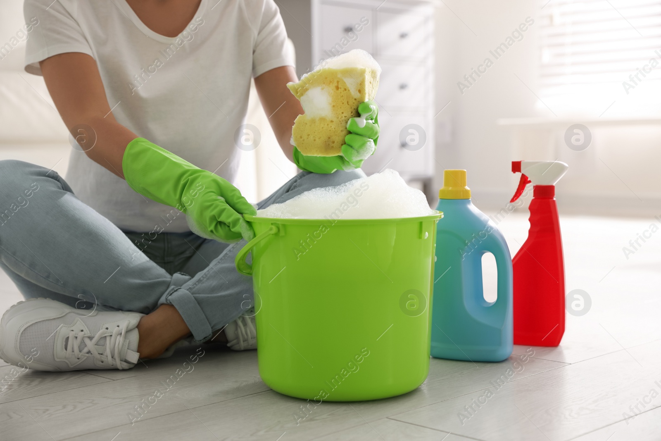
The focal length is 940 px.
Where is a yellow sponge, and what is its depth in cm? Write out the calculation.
Position in the image: (332, 100)
Opposite edges: (301, 152), (363, 50)
Size in the image = sqrt((363 - 301)^2 + (152 - 50)^2) = 119 px
True size: about 18.2 cm
Distance from the camera = focal length * true size / size in the image = 940 * 18.2 / 119 = 143.8 cm
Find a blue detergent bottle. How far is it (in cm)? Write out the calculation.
Position in the image: (465, 282)
Opposite edges: (457, 170), (477, 360)
Size in the image = sqrt((477 - 457)^2 + (360 - 170)^2) = 191 px
True size: about 30.2 cm
Distance from the camera = focal length * true size / size in the image = 940 * 30.2 / 191 = 148.6 cm
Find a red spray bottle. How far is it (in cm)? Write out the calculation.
Position in the image: (540, 260)
Opposite edges: (538, 344), (541, 160)
Size in the image = sqrt((541 - 538)^2 + (344 - 160)^2) = 184 px
True size: about 30.3 cm
Distance from the camera = focal length * true size / size in the image = 940 * 30.3 / 184 = 154.8 cm
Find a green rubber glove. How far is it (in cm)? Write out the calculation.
Position in the image: (188, 190)
Opposite edges: (124, 152), (254, 232)
Size in the image = sqrt((254 - 124)^2 + (232 - 152)^2) = 153 px
True size: about 22.6 cm
Distance from the camera = focal length * true size / size in the image = 940 * 22.6 / 153 = 138.8 cm
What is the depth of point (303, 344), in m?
1.283
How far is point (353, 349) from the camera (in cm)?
127.1
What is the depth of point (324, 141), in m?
1.439
